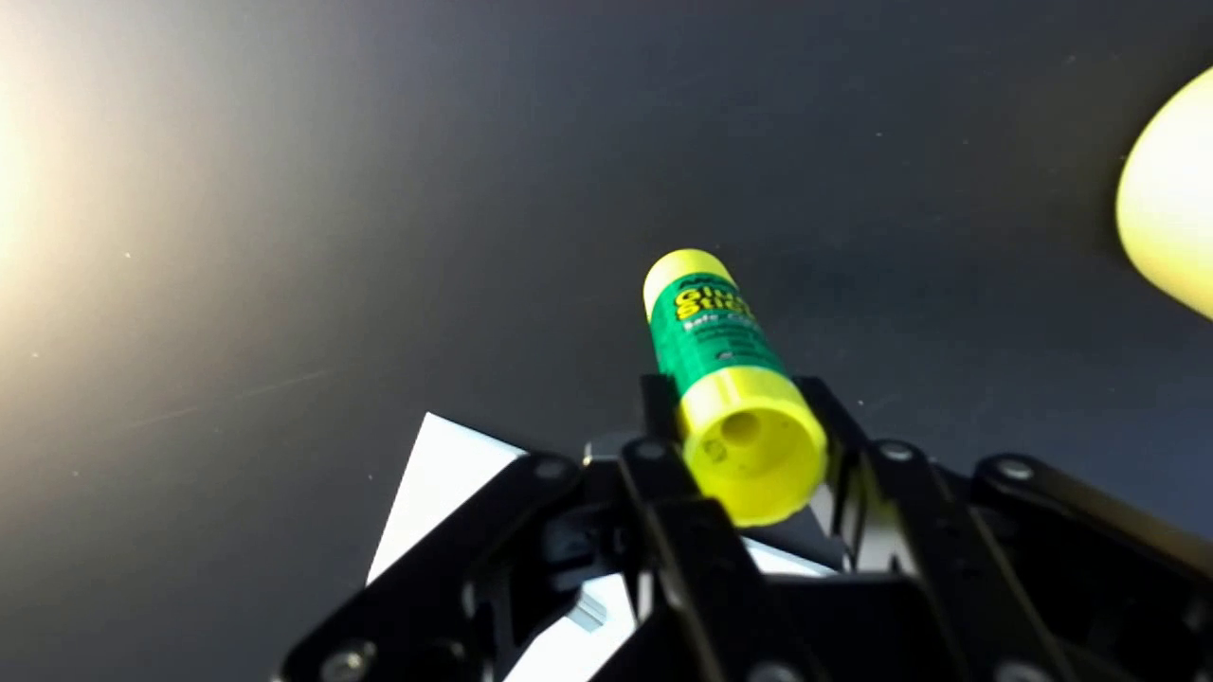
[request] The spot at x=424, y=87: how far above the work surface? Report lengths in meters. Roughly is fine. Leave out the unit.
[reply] 0.00
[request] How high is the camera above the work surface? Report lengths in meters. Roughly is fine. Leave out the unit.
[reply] 0.25
